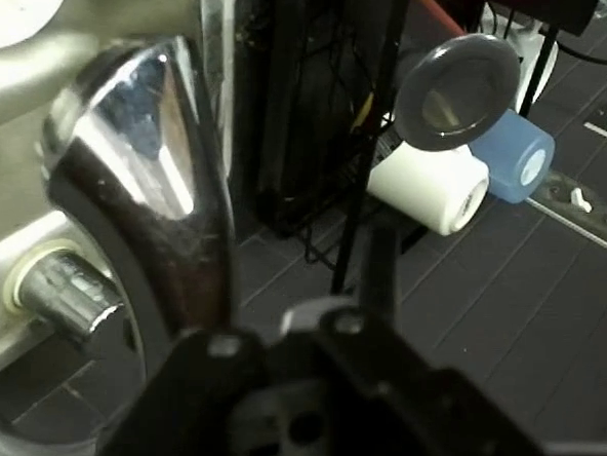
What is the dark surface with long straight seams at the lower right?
The floor

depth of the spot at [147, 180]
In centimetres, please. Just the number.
21.4

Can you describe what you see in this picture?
A dark gripper is in front of a shiny metal machine with a curved chrome-and-dark part, with a white and a blue cylindrical object lying on a dark floor behind it.

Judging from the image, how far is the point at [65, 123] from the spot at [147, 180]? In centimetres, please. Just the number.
2.5

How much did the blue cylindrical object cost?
I can't tell from the image.

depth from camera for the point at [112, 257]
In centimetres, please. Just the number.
22.3

